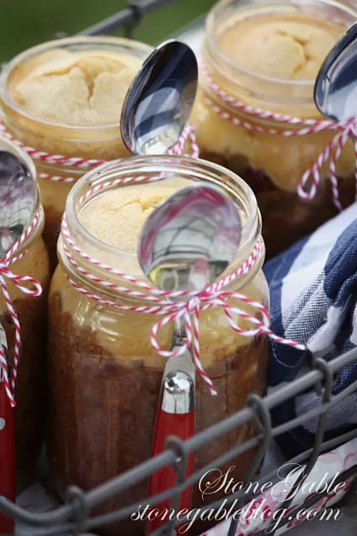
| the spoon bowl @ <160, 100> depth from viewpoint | 58.0 cm |
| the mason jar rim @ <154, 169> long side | 8.2 cm |
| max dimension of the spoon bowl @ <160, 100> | 5.6 cm |
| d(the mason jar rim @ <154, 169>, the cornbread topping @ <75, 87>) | 7.9 cm |
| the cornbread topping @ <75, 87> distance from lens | 61.0 cm |
